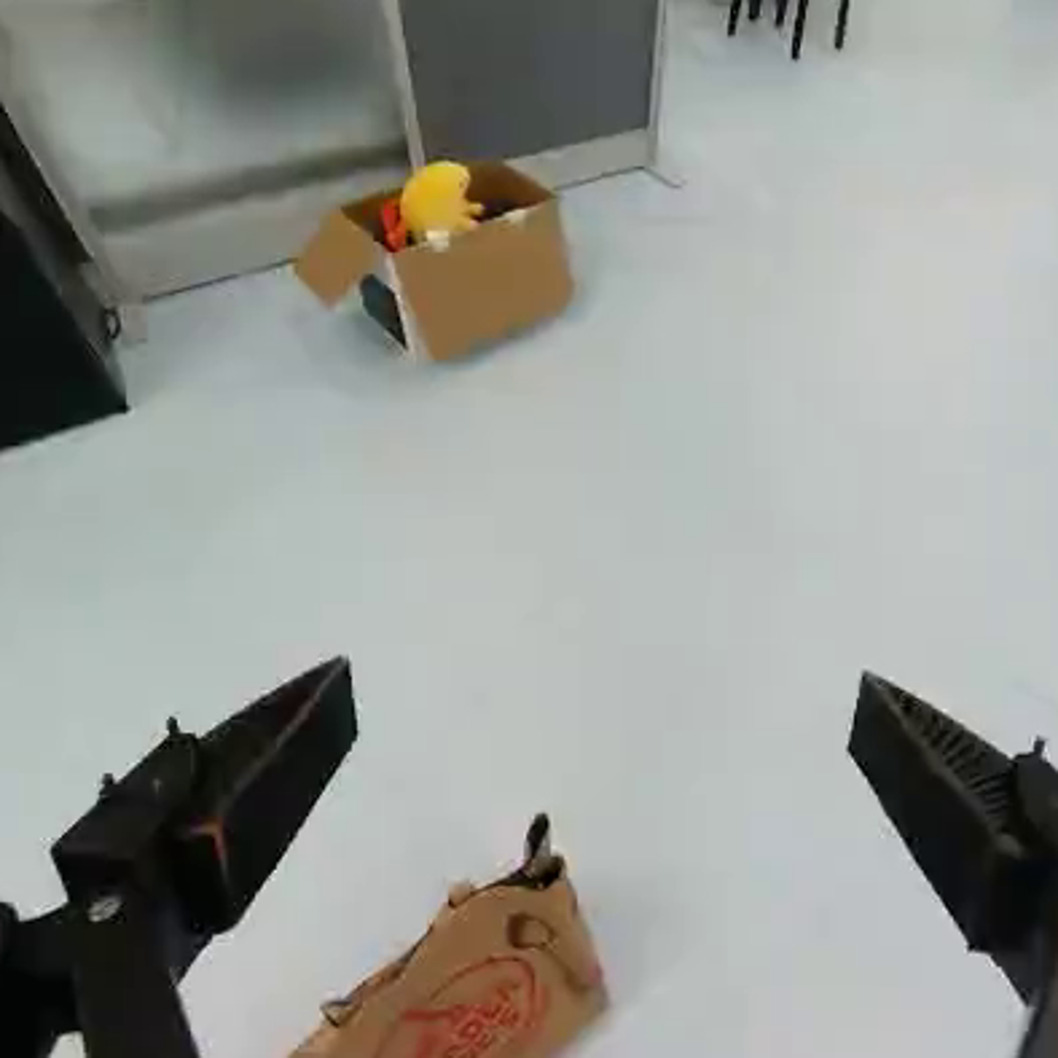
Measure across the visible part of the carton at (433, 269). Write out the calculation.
Actual span ~ 60.6 cm
Edges: (323, 302), (562, 232)
Span in pixels = sqrt((562 - 323)**2 + (302 - 232)**2) = 249 px
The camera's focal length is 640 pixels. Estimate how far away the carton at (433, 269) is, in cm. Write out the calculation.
Distance = focal length * actual span / span in pixels = 640 * 60.6 / 249 = 155.8 cm
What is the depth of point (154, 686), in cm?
108.6
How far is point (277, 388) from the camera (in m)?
1.596
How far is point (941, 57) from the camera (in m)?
3.491
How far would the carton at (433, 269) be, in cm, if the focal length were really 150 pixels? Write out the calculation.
Distance = focal length * actual span / span in pixels = 150 * 60.6 / 249 = 36.5 cm
